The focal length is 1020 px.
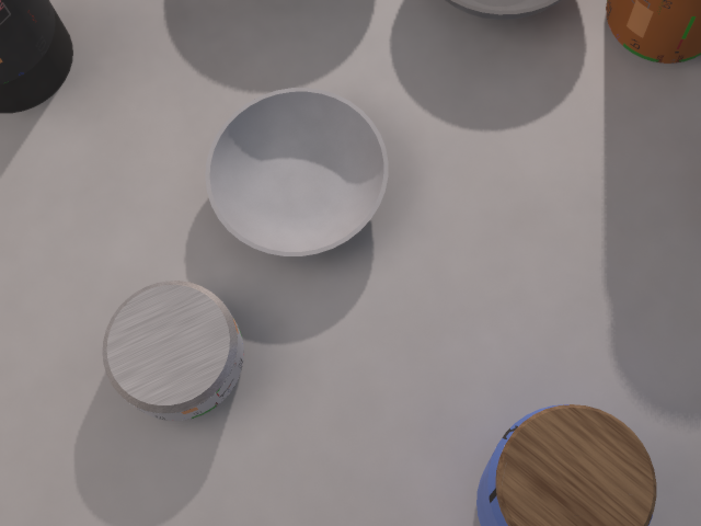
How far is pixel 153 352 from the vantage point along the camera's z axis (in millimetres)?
629

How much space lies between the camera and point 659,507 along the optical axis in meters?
0.616

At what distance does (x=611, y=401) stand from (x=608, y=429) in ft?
0.425

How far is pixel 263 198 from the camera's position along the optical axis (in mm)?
692

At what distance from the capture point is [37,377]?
2.180 feet

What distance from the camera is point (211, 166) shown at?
0.677m

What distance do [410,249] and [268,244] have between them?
3.71 inches

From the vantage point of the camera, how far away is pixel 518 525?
0.501 metres

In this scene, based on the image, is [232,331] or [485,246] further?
[485,246]

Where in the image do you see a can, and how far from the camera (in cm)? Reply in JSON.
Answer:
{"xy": [173, 351], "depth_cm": 62.9}

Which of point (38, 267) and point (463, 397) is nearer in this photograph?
point (463, 397)

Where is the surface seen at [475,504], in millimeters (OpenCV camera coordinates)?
(77, 148, 623)

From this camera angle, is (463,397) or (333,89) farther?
(333,89)

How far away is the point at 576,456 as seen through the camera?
51.0 centimetres

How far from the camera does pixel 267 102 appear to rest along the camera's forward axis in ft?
2.271

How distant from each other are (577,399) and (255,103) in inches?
11.33

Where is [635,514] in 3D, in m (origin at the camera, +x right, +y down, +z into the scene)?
(0.140, 0.123, 0.499)

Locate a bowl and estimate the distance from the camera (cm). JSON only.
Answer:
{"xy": [297, 172], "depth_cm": 69.6}

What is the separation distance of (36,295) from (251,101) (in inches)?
7.65
